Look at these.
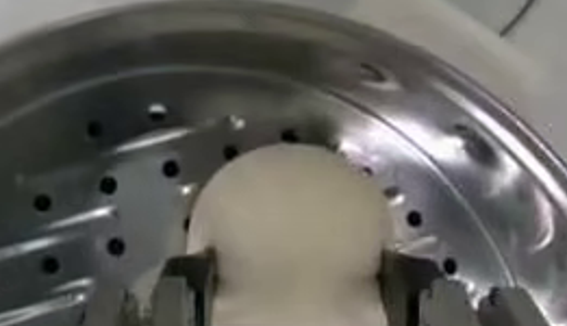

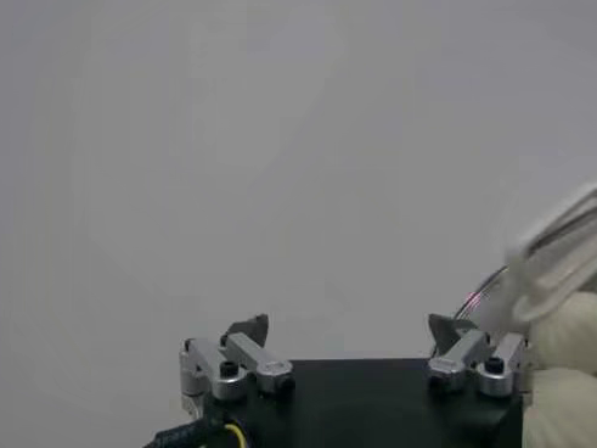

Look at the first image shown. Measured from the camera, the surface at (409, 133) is 26.0 cm away.
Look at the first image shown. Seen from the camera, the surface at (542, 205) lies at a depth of 24.2 cm.
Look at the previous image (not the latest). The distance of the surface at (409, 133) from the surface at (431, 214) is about 4.2 cm.
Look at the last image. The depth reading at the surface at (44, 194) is 63.8 cm.
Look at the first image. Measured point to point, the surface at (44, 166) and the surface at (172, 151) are 4.9 cm apart.
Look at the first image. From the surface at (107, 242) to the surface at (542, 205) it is 15.7 cm.
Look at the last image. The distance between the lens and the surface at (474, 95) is 59.1 cm.
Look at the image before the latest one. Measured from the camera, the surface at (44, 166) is 26.8 cm away.
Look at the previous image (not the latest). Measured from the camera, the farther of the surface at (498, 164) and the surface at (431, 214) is the surface at (431, 214).
